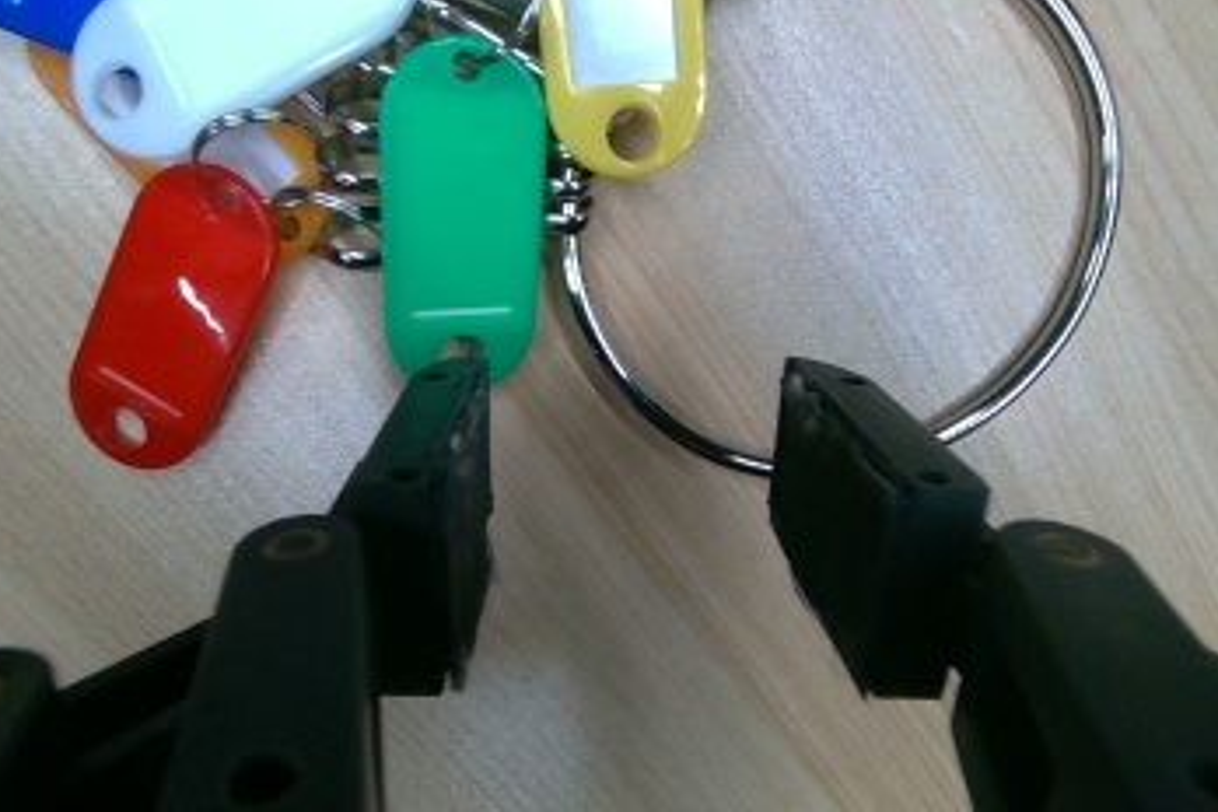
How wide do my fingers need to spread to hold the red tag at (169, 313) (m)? about 0.021 m
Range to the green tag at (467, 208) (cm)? about 10.2 cm
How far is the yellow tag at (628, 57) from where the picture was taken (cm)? about 9.9 cm
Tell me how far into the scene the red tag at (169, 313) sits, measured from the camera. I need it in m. about 0.105 m
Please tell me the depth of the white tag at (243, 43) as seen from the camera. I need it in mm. about 94 mm
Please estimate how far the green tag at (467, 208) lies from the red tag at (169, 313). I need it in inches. about 1.7 in
